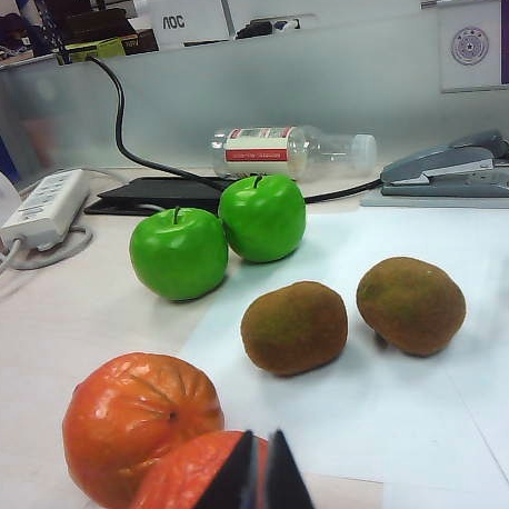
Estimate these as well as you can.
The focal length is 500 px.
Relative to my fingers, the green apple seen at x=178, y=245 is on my left.
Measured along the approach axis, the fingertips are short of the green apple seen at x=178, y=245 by 27.6 centimeters.
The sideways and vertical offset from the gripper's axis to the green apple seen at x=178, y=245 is 10.1 centimeters left and 13.1 centimeters down.
